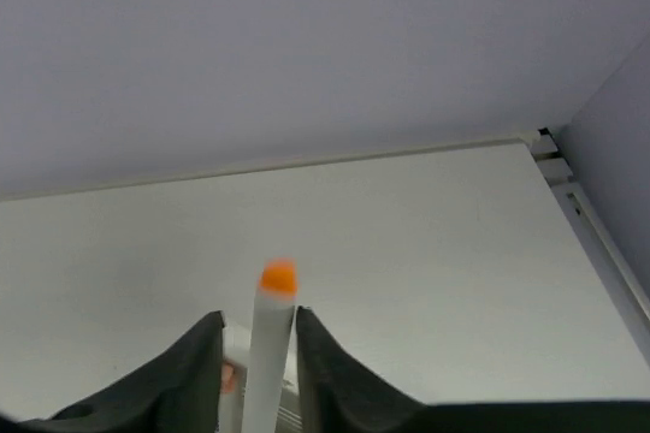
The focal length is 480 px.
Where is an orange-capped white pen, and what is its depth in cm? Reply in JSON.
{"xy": [271, 378], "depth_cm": 16.7}
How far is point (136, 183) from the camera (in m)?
0.398
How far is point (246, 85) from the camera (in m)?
0.345
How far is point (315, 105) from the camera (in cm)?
37.8
